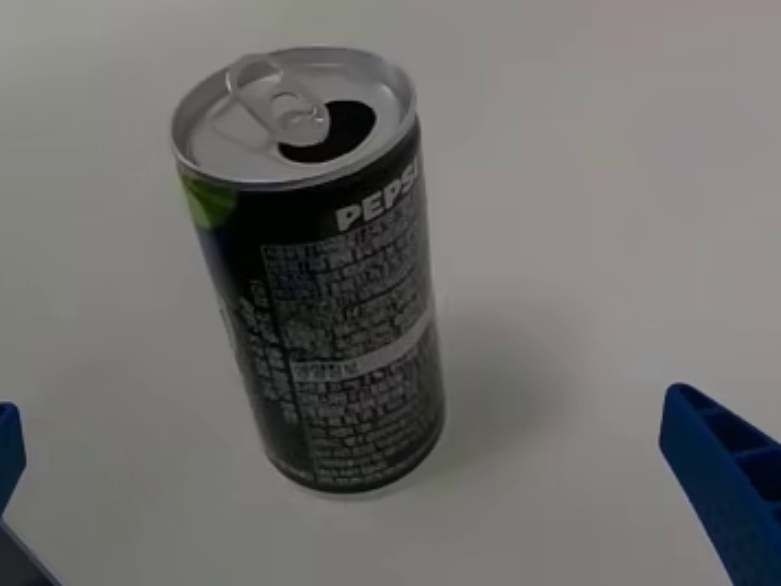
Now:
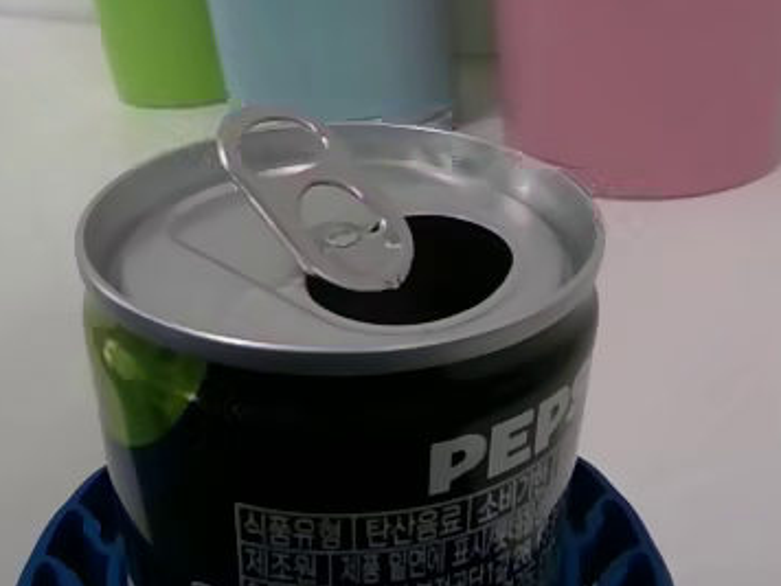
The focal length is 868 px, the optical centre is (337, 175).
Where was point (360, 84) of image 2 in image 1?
out of view
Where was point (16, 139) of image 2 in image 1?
out of view
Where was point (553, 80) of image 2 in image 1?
out of view
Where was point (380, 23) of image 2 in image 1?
out of view
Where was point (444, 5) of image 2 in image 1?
out of view
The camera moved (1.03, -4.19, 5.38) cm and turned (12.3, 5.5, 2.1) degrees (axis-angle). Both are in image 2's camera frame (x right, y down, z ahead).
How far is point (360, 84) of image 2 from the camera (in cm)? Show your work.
Same point in image 1: out of view, so can't triangulate
Depth by eye: about 48.6 cm
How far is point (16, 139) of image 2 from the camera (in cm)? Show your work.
Same point in image 1: out of view, so can't triangulate
Depth by eye: about 65.5 cm
